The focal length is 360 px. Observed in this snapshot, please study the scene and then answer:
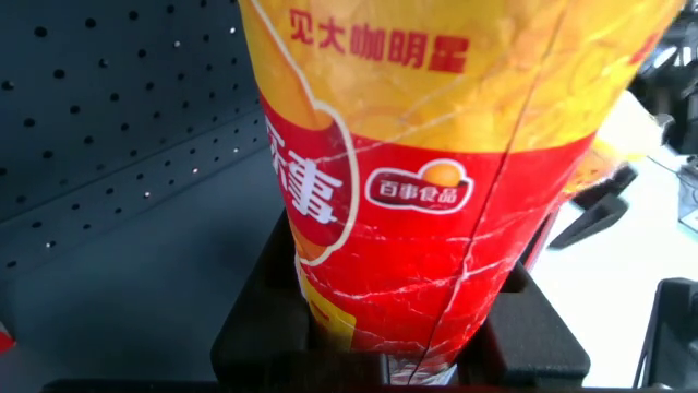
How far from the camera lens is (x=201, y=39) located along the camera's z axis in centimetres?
26.7

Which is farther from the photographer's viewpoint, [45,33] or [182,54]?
[182,54]

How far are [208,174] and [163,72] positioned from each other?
0.12 metres

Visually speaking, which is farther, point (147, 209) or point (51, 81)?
point (147, 209)

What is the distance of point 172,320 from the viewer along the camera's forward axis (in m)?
0.26

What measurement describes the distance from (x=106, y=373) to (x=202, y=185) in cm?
17.9

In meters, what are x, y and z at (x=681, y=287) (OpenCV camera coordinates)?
(0.455, 0.120, 0.492)

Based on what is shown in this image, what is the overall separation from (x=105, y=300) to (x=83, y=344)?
1.26 inches

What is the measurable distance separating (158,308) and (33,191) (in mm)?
113

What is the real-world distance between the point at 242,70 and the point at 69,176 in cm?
15.5

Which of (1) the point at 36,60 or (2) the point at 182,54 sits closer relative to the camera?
(1) the point at 36,60

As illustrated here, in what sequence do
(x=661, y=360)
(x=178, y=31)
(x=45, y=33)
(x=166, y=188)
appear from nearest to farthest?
1. (x=45, y=33)
2. (x=178, y=31)
3. (x=166, y=188)
4. (x=661, y=360)

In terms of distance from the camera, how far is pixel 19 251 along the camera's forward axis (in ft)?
0.81

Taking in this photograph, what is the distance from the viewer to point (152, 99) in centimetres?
26.4

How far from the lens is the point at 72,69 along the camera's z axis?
8.39 inches

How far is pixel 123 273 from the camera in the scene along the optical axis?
277 mm

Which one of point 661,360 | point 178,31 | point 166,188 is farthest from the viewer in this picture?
point 661,360

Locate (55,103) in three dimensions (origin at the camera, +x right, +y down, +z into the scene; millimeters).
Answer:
(-178, -59, 215)

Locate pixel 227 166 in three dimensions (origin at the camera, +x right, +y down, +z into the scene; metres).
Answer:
(-0.126, -0.035, 0.372)

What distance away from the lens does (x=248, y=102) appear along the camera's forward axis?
34.0 cm

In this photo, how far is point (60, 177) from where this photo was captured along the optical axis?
24.3 cm

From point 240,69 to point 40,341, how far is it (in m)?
0.24

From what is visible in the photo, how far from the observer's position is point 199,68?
0.916 feet
